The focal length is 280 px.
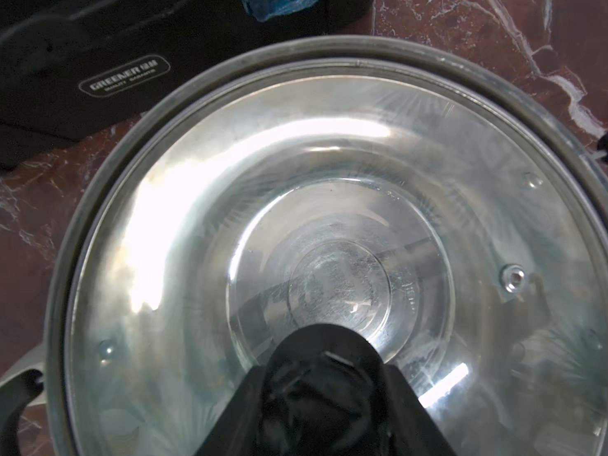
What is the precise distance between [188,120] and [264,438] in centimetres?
12.1

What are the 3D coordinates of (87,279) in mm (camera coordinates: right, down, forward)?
(-103, 23, 141)

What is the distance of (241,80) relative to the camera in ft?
0.40

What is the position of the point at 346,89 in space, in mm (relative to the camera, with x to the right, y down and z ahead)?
(20, -62, 129)

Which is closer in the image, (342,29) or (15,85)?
(15,85)

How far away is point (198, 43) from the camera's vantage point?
0.18 meters

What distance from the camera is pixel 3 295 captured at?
28.1cm

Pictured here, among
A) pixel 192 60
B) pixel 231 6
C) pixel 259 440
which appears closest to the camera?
pixel 259 440

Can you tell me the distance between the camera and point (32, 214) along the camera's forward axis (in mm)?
275

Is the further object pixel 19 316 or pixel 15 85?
pixel 19 316

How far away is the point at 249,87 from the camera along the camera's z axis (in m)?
0.13

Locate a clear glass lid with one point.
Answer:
(312,187)

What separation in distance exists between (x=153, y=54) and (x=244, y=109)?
99 mm

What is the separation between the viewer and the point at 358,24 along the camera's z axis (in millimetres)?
227

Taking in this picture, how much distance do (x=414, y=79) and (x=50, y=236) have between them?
13.00 inches

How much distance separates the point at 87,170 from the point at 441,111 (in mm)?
300

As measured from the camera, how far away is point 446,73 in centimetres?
10.8

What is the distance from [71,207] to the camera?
0.27m
